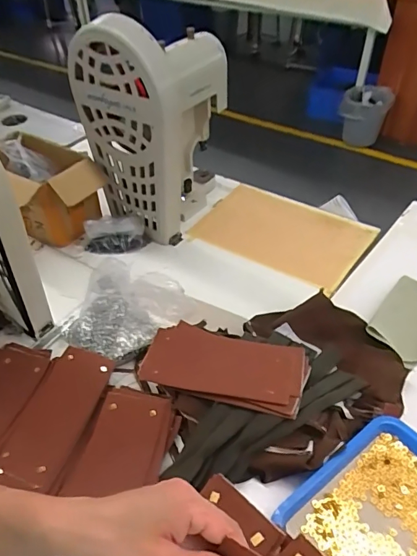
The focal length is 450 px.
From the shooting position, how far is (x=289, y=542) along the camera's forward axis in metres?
0.517

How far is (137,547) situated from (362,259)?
0.881 meters

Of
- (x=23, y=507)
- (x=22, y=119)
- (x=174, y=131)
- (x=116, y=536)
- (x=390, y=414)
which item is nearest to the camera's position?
(x=116, y=536)

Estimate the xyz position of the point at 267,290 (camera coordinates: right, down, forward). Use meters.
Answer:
(0.119, 0.028, 0.924)

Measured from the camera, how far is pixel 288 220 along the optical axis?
113.7 centimetres

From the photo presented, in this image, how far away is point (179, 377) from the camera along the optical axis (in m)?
0.754

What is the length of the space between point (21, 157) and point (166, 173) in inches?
12.93

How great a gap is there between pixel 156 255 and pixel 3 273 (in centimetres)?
34.6

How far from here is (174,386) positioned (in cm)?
74.9

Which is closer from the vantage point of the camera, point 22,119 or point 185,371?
point 185,371

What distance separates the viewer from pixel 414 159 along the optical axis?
2309mm

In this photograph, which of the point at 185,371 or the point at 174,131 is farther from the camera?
the point at 174,131

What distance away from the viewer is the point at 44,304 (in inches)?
35.09

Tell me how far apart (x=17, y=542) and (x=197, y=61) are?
973 millimetres

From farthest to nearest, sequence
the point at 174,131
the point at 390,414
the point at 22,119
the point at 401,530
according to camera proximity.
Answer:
the point at 22,119 > the point at 174,131 > the point at 390,414 > the point at 401,530

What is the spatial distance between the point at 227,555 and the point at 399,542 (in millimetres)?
423

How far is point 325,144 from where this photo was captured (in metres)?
2.428

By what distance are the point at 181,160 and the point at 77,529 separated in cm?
90.7

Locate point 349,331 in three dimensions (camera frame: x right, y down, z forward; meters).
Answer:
(0.259, 0.102, 0.842)

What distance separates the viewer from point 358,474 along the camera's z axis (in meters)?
0.674

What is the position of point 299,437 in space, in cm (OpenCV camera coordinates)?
(14.2, 25.2, 69.4)

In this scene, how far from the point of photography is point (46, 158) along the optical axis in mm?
1085

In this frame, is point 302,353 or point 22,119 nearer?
point 302,353
